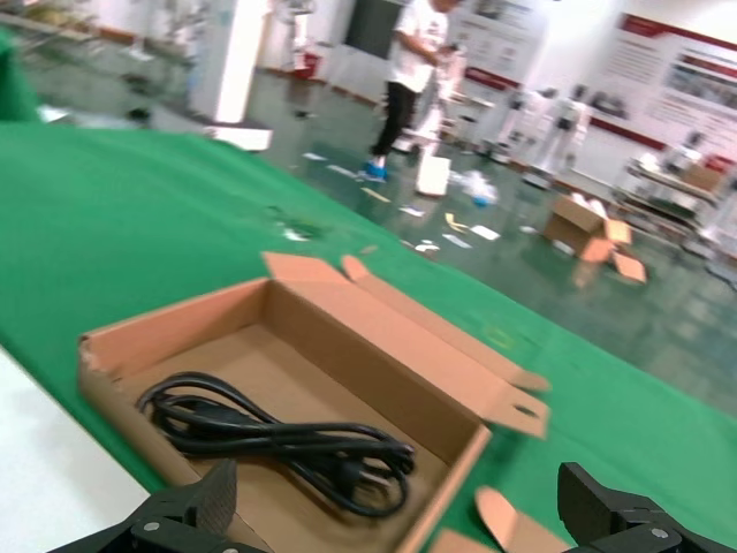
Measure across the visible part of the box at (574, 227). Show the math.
Actual size: about 62.8 cm
Edge pixels: (551, 216), (614, 246)
Size in the image = sqrt((614 - 551)^2 + (246 - 216)^2) = 70 px
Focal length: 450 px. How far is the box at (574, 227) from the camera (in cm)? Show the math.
Depth = focal length * actual size / size in the image = 450 * 62.8 / 70 = 403.7 cm
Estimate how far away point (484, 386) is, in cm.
44.7
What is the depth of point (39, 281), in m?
0.398
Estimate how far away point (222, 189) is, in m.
0.738
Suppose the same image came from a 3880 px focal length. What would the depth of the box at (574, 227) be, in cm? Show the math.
Depth = focal length * actual size / size in the image = 3880 * 62.8 / 70 = 3480.9 cm
